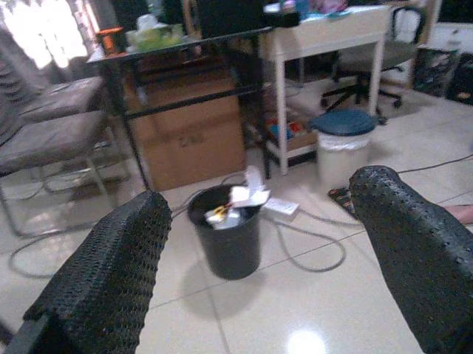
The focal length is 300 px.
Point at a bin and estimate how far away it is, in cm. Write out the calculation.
Location: (232, 248)
Opposite edges: (201, 243), (259, 219)
Apparent span = sqrt((259 - 201)^2 + (243 - 219)^2) = 63 px
Actual span ≈ 20.0 cm
Depth = focal length * actual span / apparent span = 300 * 20.0 / 63 = 95.2 cm
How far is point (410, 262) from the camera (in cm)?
7.1
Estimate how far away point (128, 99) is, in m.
1.29
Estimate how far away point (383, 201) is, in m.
0.08
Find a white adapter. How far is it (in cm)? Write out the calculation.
Location: (279, 209)
Opposite edges: (277, 219), (282, 199)
Apparent span = sqrt((282 - 277)^2 + (219 - 199)^2) = 21 px
Actual span ≈ 9.0 cm
Depth = focal length * actual span / apparent span = 300 * 9.0 / 21 = 128.6 cm
